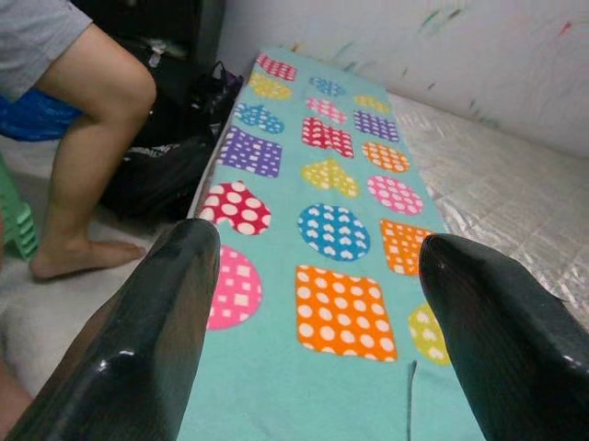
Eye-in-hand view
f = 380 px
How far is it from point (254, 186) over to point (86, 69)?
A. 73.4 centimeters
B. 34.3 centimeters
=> B. 34.3 centimeters
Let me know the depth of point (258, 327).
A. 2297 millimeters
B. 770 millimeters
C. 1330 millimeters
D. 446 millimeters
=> D. 446 millimeters
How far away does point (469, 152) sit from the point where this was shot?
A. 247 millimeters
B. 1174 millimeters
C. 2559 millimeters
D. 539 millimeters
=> B. 1174 millimeters
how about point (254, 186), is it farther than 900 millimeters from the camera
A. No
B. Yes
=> A. No
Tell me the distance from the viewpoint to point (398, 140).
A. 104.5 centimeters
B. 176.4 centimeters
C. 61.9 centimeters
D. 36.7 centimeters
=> A. 104.5 centimeters
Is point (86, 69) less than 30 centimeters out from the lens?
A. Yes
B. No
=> B. No
